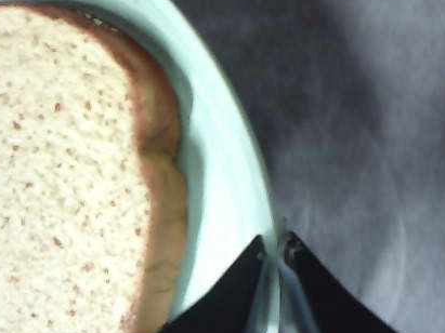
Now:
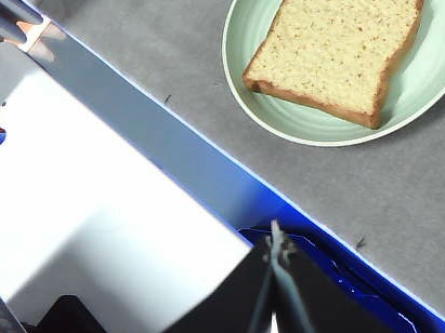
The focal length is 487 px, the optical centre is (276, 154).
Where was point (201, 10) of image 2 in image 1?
out of view
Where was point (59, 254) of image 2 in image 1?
out of view
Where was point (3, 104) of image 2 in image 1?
out of view
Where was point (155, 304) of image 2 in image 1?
out of view
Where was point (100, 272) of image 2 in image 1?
out of view
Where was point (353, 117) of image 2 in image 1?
out of view
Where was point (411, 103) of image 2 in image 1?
out of view
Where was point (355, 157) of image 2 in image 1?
out of view
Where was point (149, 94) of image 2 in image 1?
out of view
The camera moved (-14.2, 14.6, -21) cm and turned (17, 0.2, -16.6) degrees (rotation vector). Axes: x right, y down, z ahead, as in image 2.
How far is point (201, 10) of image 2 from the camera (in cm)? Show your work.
Same point in image 1: out of view, so can't triangulate
Depth ~ 46.0 cm
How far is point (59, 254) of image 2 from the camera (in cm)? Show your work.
Same point in image 1: out of view, so can't triangulate
Depth ~ 42.9 cm
